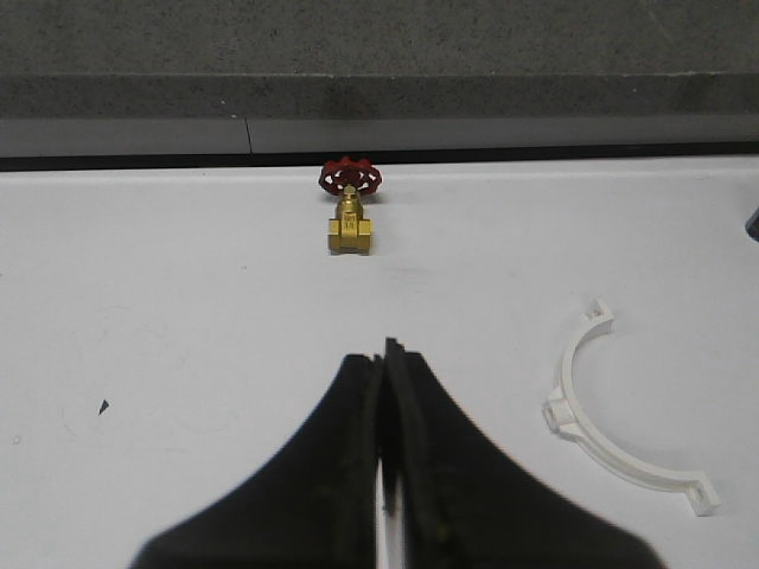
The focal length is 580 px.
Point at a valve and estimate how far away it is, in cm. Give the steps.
Location: (346, 178)
Edges: (350, 159), (350, 251)
Size in pixels = 251 - 159 = 92 px
Physical size ≈ 7.4 cm
Distance = focal length * physical size / size in pixels = 580 * 7.4 / 92 = 46.7 cm
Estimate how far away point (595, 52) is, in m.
0.487
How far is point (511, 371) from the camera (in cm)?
40.3
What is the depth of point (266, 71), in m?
0.452
